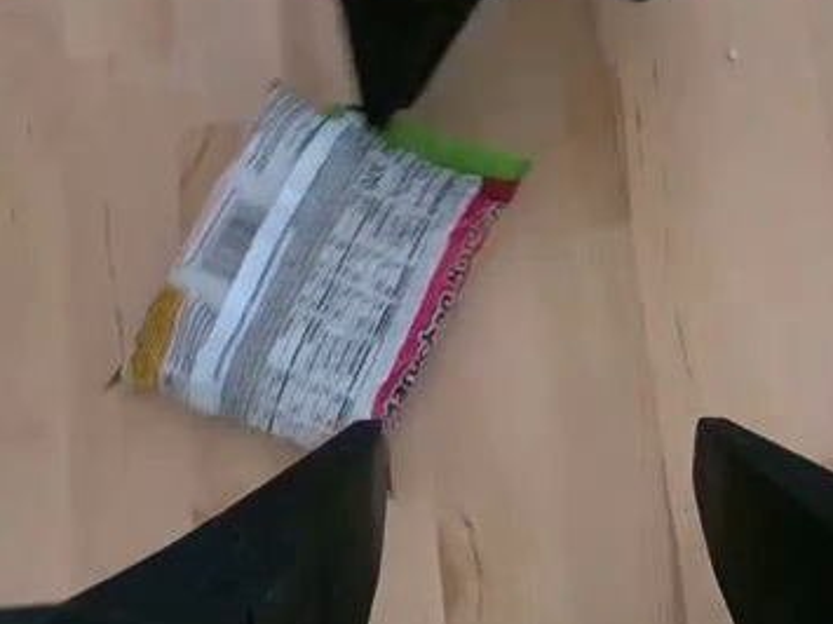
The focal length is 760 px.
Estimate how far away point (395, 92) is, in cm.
27.3
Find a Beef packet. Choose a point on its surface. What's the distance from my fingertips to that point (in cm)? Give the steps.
Where the fingertips would meet: at (552, 448), depth ≈ 10.9 cm
Beef packet: at (303, 303), depth ≈ 26.3 cm
Forward = object depth - fingertip depth = 26.3 - 10.9 = 15.4 cm
Right of the fingertips ≈ -7.1 cm
Down from the fingertips ≈ -2.3 cm
Straight-line distance = √(forward² + right² + down²) = √(15.4² + (-7.1)² + (-2.3)²) = 17.1 cm
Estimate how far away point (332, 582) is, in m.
0.077
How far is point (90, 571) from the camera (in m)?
0.283
